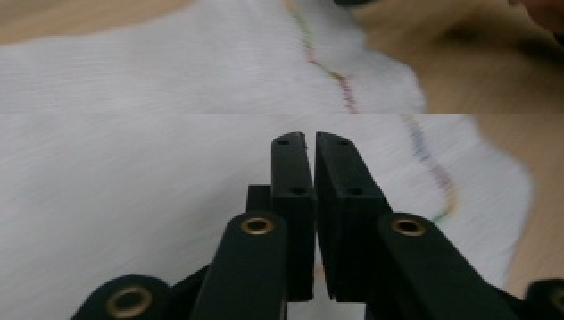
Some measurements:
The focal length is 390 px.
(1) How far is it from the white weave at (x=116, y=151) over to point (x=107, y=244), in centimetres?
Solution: 3.3 centimetres
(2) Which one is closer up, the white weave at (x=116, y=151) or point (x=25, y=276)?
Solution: point (x=25, y=276)
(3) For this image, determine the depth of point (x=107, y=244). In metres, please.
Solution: 0.122 metres
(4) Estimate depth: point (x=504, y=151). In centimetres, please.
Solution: 18.4 centimetres
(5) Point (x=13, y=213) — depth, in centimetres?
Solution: 12.0 centimetres
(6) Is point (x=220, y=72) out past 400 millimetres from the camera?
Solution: no
